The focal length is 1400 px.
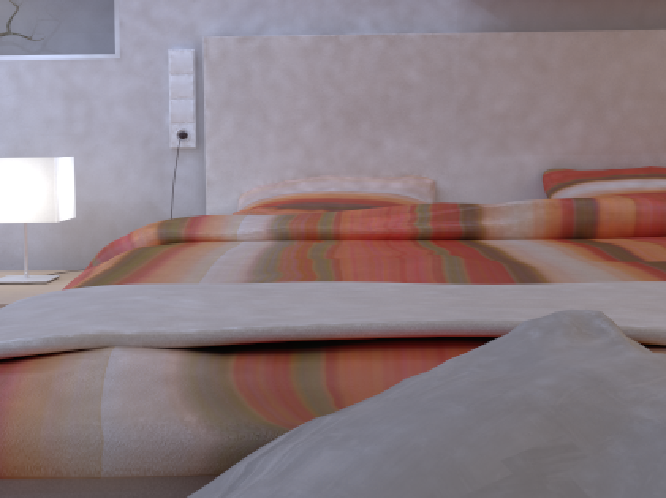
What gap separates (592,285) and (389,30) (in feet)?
7.99

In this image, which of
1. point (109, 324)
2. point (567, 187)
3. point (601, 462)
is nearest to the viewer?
point (601, 462)

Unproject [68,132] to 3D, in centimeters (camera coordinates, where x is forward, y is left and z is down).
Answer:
(412, 78, -34)

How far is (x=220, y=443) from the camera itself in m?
1.19

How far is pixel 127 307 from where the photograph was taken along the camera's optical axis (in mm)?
1486

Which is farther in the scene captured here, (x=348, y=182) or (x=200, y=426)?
(x=348, y=182)

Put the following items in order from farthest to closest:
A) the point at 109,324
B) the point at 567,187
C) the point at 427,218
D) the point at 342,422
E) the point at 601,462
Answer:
the point at 567,187
the point at 427,218
the point at 109,324
the point at 342,422
the point at 601,462

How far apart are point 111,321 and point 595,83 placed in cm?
285

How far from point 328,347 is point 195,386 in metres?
0.18

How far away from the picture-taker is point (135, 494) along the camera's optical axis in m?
1.25

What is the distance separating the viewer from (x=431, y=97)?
4002 millimetres

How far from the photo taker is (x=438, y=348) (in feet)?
4.43

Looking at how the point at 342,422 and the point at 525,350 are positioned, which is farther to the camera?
the point at 525,350

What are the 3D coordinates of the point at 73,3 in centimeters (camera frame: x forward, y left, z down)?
(439, 82, -77)

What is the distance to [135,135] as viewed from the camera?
162 inches

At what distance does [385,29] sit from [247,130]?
19.7 inches

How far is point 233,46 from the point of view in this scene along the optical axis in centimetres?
400

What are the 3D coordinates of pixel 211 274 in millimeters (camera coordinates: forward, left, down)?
(2179, 190, 40)

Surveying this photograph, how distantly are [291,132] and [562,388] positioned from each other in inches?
117

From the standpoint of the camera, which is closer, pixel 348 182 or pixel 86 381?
pixel 86 381

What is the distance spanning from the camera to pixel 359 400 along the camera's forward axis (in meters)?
1.22

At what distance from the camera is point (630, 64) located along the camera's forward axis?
3.99 metres

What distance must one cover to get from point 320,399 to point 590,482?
1.00 feet
